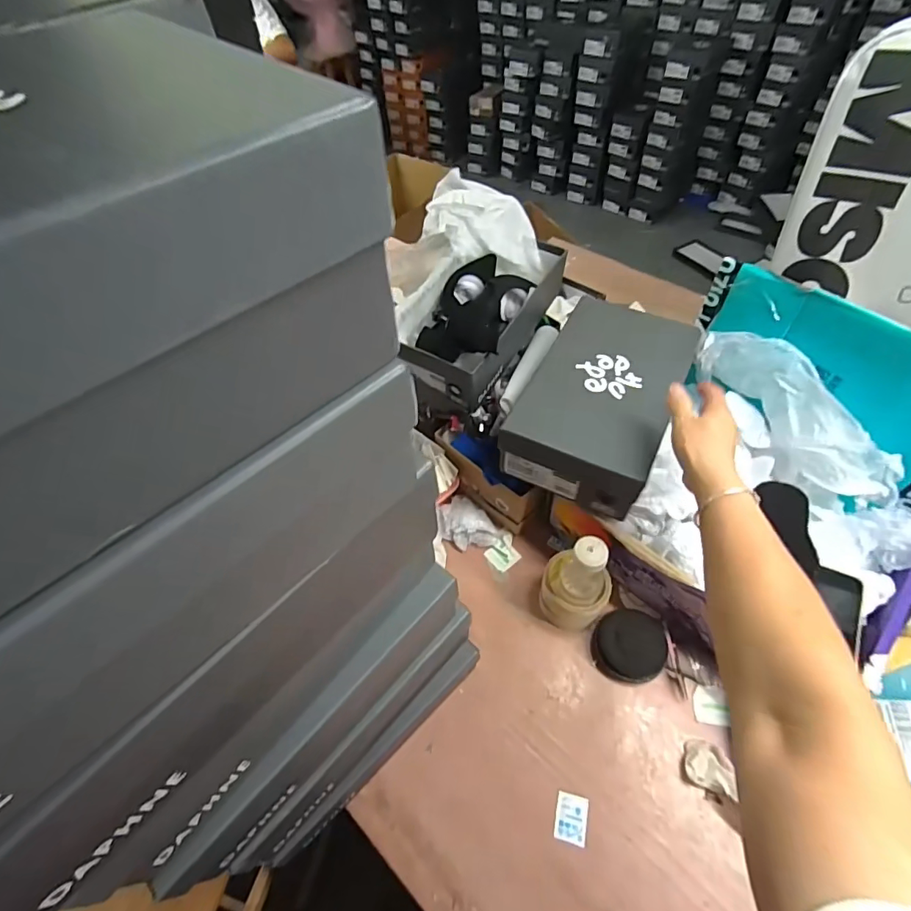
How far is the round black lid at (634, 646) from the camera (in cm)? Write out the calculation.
Edges: (590, 646), (668, 646)
True span ≈ 10.6 cm
Span in pixels = 668 - 590 = 78 px
Focal length ≈ 480 px
Depth = focal length · true span / span in pixels = 480 · 10.6 / 78 = 65.2 cm
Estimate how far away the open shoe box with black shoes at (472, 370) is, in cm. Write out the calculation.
Edges: (407, 368), (565, 258)
True span ≈ 31.3 cm
Span in pixels = √((565 - 407)² + (368 - 258)²) = 193 px
Depth = focal length · true span / span in pixels = 480 · 31.3 / 193 = 77.8 cm
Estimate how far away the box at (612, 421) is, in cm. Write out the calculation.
Edges: (628, 307), (555, 494)
True span ≈ 27.8 cm
Span in pixels = √((628 - 555)² + (494 - 307)²) = 201 px
Depth = focal length · true span / span in pixels = 480 · 27.8 / 201 = 66.4 cm
